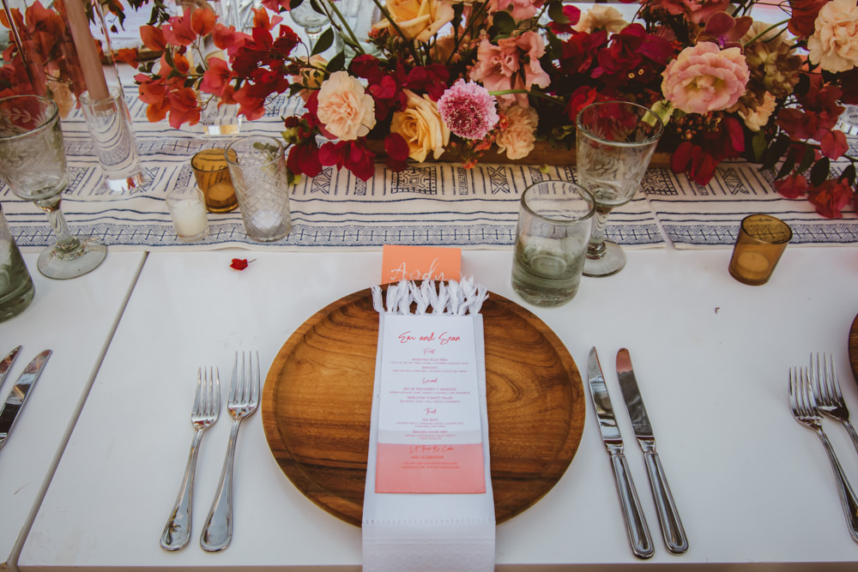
Tell me how far into the scene the printed menu sits, measured from the camera.
Roughly 756 mm from the viewpoint.

How much distance separates the camera from pixel (x=1, y=316)?
Somewhere near 871 mm.

For this image, determine the depth of the silver knife at pixel (x=618, y=460).
I'd estimate 744 mm.

Please tell me whether the round wood plate at pixel (x=344, y=404) or pixel (x=811, y=287) is farther from the camera.
Probably pixel (x=811, y=287).

